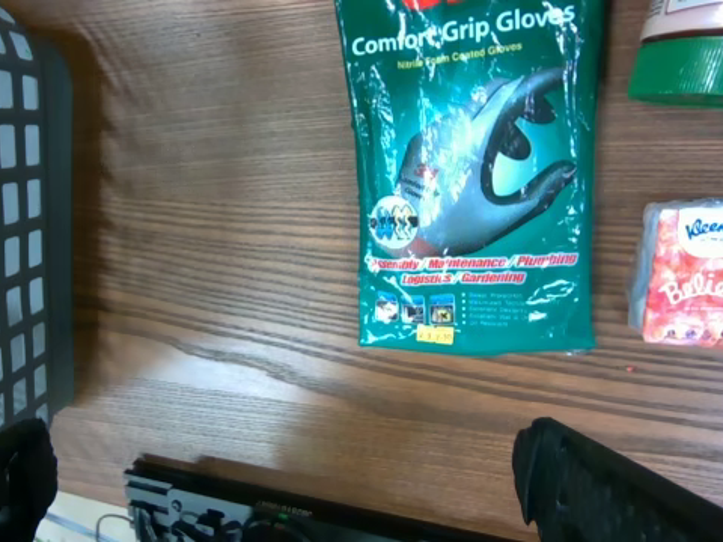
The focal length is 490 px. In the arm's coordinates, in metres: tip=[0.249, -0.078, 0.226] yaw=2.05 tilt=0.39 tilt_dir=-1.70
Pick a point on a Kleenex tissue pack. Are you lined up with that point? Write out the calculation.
Kleenex tissue pack: pixel (705, 279)
Where the gripper would land: (404, 249)
Gap right in the picture ≈ 0.151 m
Gap up in the picture ≈ -0.004 m
Picture right, in the arm's axes = (cos(yaw), sin(yaw)) = (cos(2.05), sin(2.05)) = (-0.461, 0.887)
Picture up, in the arm's axes = (-sin(yaw), cos(yaw)) = (-0.887, -0.461)
Move = gap right * picture right + gap up * picture up = 0.151 * (-0.461, 0.887) + (-0.004) * (-0.887, -0.461) = (-0.066, 0.136) m
New position = tip + move = (0.249, -0.078) + (-0.066, 0.136) = (0.183, 0.058) m
Distance to move = sqrt((-0.066)^2 + 0.136^2) = 0.151 m
Lined up (within 0.02 m)? 0.151 >= 0.02, so no
